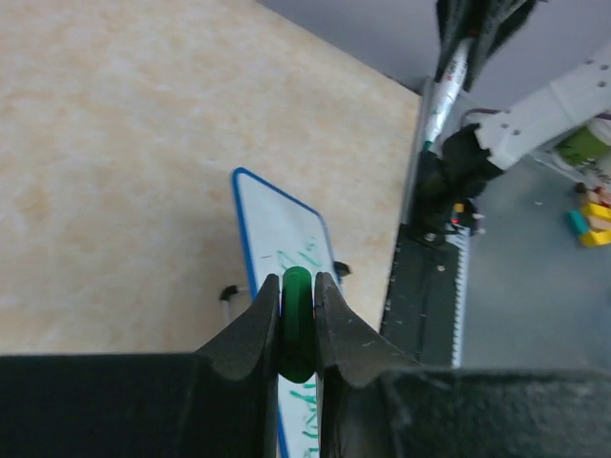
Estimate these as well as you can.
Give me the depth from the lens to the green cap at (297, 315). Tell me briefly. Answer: Roughly 5.1in.
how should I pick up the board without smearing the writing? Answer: Grip it by the edges, away from the marks.
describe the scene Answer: A dark gripper holds a small green piece in front of a blue-edged whiteboard with green squiggles on it, over a light wood-look table. Another robot arm at the upper right holds a white, pen-like object. Some blurry colourful items are on the grey floor beyond the table.
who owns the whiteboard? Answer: Can't tell from the photo.
